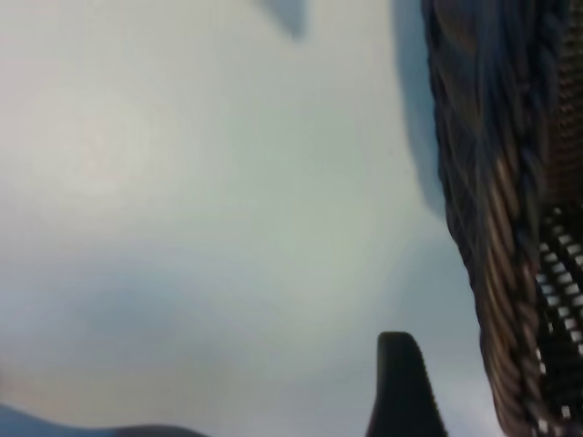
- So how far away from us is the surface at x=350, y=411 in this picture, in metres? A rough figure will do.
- I'd say 0.33 m.
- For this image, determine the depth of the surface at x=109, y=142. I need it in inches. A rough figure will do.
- That's 8 in.
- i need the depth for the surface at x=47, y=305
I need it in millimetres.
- Looks like 234 mm.
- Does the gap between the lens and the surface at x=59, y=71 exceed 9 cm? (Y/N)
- Y
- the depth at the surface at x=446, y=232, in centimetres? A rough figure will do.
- Looks like 27 cm.
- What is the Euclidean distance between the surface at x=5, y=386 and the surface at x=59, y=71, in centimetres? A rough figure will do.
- About 17 cm.
